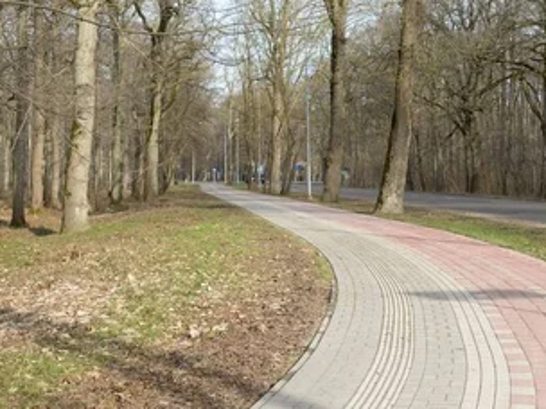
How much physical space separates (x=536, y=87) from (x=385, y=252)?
115ft

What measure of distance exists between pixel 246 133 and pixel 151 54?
51020 millimetres

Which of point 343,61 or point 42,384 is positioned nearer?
point 42,384

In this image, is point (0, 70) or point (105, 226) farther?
point (105, 226)

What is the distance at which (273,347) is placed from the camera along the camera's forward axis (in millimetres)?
7055

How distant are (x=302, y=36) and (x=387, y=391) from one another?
39595 millimetres

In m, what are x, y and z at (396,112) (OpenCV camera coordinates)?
(3.50, -2.63, 23.53)

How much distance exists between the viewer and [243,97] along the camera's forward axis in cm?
5959

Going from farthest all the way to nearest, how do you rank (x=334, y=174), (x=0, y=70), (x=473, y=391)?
1. (x=334, y=174)
2. (x=0, y=70)
3. (x=473, y=391)

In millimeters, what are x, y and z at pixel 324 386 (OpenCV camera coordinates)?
(361, 1287, 5810)

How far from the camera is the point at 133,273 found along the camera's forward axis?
11273 millimetres

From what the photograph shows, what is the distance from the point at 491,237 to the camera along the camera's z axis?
16.2 meters

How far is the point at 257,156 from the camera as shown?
60.4 metres

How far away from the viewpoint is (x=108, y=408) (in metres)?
5.40

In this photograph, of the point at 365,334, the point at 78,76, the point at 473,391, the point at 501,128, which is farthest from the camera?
the point at 501,128

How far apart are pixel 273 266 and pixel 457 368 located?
590cm

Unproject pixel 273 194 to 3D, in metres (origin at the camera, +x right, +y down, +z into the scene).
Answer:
(0.05, -0.56, 47.01)

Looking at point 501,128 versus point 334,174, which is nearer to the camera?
point 334,174

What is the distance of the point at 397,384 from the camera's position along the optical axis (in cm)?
587

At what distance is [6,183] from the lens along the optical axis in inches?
1905

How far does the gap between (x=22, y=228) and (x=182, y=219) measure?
434cm

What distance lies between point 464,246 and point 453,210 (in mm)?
15048

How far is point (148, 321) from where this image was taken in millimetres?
8165
